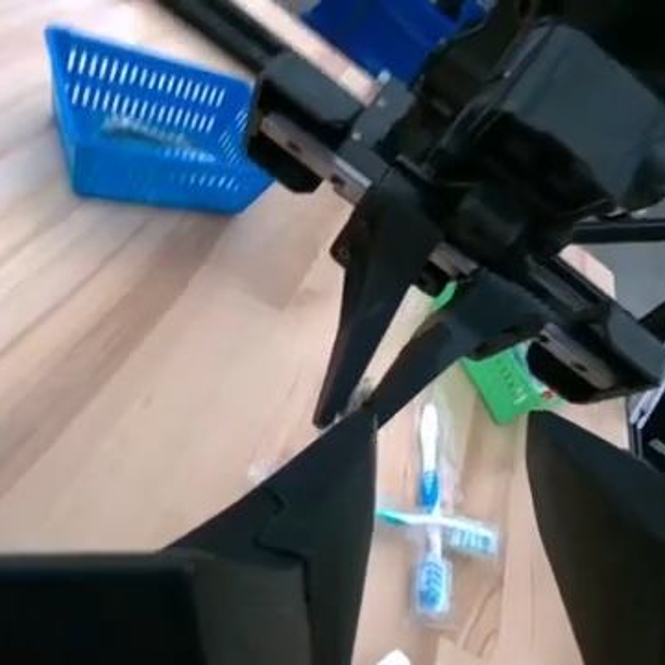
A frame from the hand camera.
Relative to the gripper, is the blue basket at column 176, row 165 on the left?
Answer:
Yes.
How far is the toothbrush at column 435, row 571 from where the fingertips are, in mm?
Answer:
About 303 millimetres.
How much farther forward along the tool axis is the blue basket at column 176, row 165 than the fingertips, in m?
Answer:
About 0.325 metres.
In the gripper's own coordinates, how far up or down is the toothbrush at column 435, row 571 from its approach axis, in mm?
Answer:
216 millimetres down.
